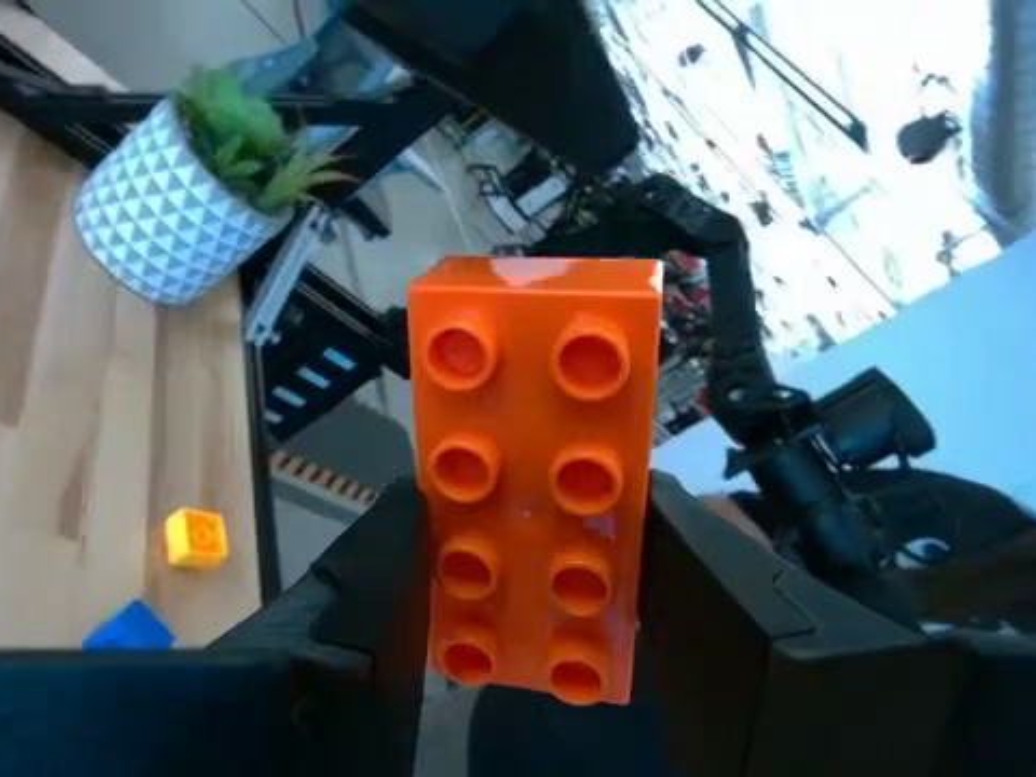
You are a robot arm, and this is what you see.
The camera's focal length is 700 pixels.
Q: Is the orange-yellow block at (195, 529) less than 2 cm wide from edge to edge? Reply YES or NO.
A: NO
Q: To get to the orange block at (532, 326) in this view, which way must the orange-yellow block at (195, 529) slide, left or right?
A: right
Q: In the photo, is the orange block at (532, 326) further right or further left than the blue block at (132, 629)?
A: right
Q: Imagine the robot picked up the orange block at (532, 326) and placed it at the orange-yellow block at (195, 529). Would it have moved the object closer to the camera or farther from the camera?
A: farther
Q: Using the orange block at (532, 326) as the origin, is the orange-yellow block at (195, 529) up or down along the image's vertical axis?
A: down
